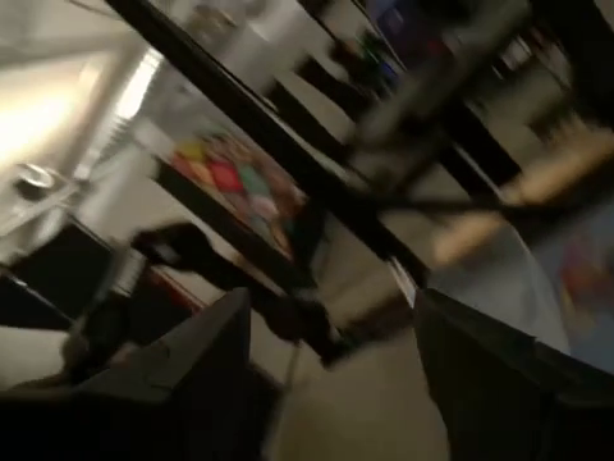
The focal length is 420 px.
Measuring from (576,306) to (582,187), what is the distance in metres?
0.210

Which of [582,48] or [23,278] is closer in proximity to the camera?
[582,48]

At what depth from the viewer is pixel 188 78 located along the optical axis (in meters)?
0.592

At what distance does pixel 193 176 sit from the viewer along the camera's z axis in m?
3.487

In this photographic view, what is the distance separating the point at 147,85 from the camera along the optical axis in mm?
4915

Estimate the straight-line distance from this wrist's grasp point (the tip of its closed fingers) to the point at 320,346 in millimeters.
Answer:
725

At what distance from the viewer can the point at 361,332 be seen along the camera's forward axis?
2.652 ft

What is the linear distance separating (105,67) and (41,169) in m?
1.354

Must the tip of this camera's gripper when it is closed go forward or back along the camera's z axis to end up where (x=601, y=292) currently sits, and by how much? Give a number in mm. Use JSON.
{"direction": "forward", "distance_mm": 370}

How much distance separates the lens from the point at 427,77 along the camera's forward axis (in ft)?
3.968

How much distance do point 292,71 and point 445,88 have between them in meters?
4.705

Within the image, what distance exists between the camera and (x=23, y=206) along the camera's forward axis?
14.621 ft

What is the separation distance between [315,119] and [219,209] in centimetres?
212.5

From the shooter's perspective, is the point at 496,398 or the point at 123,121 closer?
the point at 496,398

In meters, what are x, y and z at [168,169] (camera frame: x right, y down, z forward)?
(-1.149, -0.502, 3.408)

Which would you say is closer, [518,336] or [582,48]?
[518,336]

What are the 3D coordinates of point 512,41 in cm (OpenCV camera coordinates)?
(49.3, -45.4, 100.8)

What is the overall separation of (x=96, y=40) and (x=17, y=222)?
6.936ft

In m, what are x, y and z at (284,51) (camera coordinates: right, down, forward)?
(-0.298, -2.334, 5.433)

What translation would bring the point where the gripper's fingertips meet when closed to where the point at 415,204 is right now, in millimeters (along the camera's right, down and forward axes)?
(152, -58, 511)

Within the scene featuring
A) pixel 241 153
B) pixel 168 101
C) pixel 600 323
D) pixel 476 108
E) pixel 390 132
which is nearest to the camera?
pixel 600 323

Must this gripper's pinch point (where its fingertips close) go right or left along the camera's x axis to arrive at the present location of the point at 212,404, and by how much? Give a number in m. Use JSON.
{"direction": "left", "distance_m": 0.025}

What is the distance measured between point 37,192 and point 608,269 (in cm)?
531.9

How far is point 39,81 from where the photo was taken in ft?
11.997

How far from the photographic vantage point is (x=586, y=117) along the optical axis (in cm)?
54.6

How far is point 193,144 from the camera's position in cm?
369.1

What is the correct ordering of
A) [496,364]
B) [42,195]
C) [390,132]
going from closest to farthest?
[496,364] → [390,132] → [42,195]
